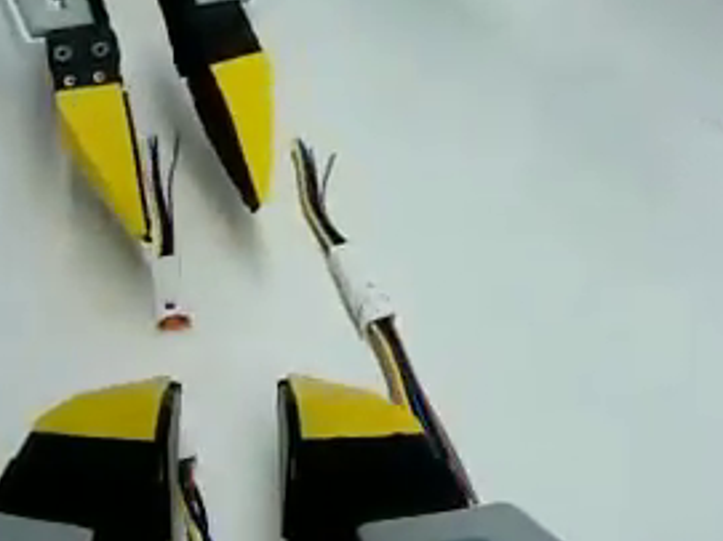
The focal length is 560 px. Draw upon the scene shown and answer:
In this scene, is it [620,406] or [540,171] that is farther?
[540,171]

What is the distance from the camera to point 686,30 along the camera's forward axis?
503 mm

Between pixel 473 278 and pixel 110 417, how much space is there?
0.15 m

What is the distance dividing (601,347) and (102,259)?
184mm

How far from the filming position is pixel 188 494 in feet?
0.45

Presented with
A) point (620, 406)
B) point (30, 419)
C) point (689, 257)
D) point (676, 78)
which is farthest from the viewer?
point (676, 78)

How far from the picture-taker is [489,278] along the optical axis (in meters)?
0.21

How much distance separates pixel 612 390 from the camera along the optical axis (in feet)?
0.62

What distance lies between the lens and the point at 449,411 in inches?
6.79

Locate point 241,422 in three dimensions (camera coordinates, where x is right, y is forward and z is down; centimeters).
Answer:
(-3.2, 15.6, 4.4)

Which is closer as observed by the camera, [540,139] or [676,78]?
[540,139]

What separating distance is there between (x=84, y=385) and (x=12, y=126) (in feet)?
0.46

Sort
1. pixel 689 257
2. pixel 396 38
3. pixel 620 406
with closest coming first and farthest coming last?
pixel 620 406, pixel 689 257, pixel 396 38

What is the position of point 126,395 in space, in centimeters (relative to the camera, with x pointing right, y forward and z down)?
(-4.5, 10.4, 2.7)

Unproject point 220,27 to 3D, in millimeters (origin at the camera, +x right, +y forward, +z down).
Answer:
(-44, 165, -78)

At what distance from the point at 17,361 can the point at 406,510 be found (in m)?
0.13

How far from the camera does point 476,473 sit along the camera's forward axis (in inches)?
6.30

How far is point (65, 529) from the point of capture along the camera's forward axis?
0.06 m

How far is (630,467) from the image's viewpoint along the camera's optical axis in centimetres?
16.8

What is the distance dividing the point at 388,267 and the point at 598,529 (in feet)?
0.40

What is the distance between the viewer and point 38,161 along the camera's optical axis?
203 millimetres

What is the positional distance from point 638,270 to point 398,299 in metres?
0.12
